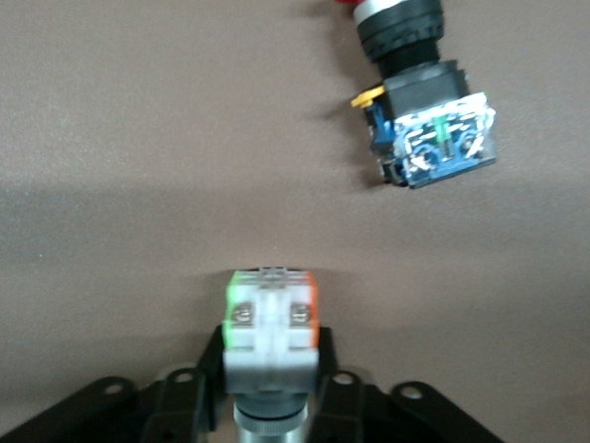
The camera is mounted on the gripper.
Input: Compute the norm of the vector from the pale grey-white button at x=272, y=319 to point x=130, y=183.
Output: roughly 7.5 cm
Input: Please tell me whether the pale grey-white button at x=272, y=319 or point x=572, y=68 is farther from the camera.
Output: point x=572, y=68
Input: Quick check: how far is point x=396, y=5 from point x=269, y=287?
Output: roughly 10.2 cm
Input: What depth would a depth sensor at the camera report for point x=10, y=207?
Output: roughly 14.3 cm
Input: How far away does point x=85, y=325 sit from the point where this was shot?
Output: roughly 15.0 cm
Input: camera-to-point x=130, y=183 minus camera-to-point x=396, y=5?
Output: roughly 2.4 cm
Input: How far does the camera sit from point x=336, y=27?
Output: roughly 14.9 cm
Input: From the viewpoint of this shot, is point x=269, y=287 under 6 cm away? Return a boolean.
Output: false
